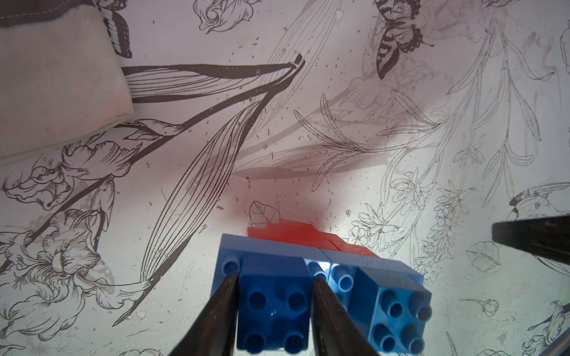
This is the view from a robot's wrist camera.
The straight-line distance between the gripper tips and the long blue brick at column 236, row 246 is 3 centimeters.
